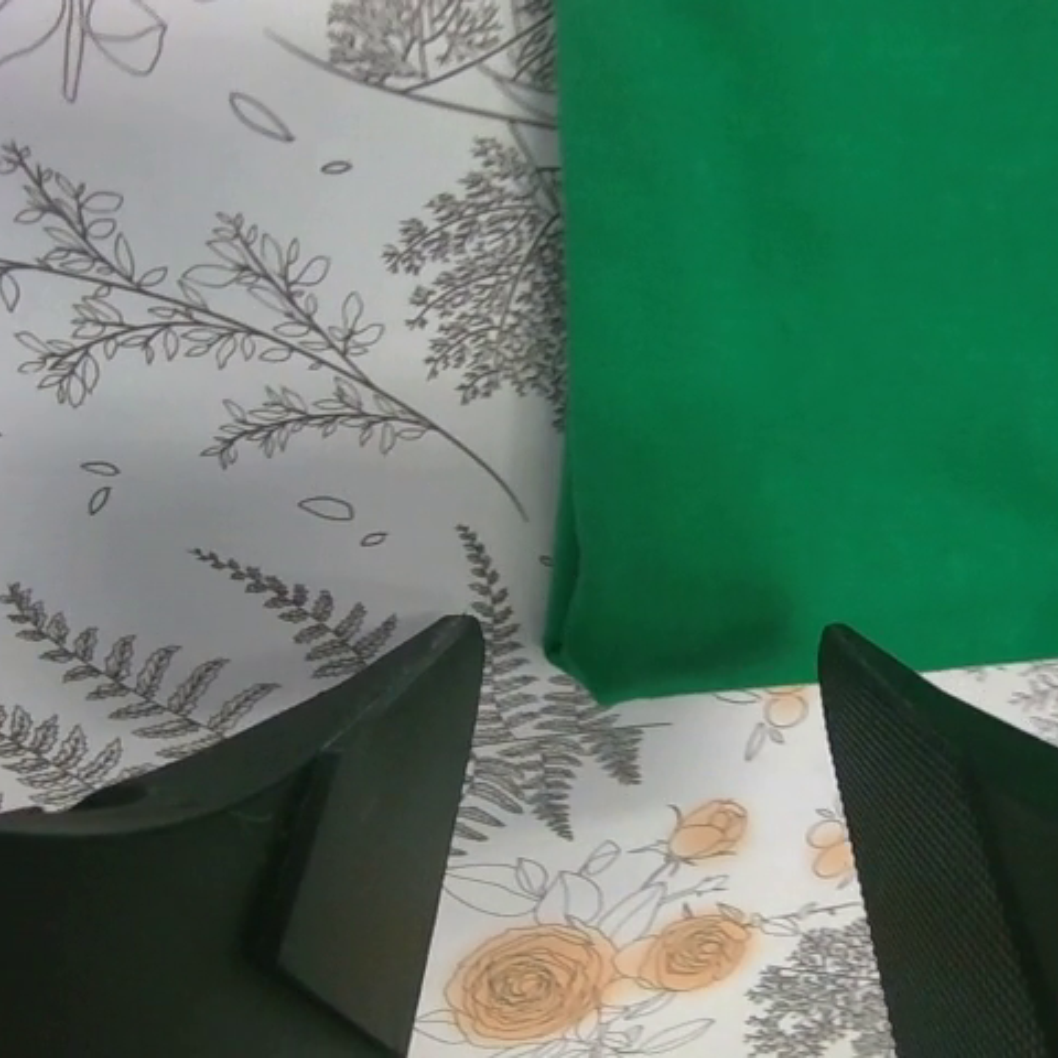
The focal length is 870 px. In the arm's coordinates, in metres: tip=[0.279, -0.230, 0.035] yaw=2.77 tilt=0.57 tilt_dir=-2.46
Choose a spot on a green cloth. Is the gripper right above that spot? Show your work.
Green cloth: at (973, 298)
Going straight down, the gripper lands at: (636, 630)
Gap right in the image ≈ 0.060 m
Gap up in the image ≈ 0.056 m
Image right, in the arm's axes = (cos(yaw), sin(yaw)) = (cos(2.77), sin(2.77)) = (-0.932, 0.363)
Image up, in the arm's axes = (-sin(yaw), cos(yaw)) = (-0.363, -0.932)
Move = gap right × image right + gap up × image up = 0.060 × (-0.932, 0.363) + 0.056 × (-0.363, -0.932) = (-0.076, -0.030) m
New position = tip + move = (0.279, -0.230) + (-0.076, -0.030) = (0.203, -0.260) m
Distance to move = √((-0.076)² + (-0.030)²) = 0.082 m
Lined up (within 0.02 m)? 0.082 ≥ 0.02, so no
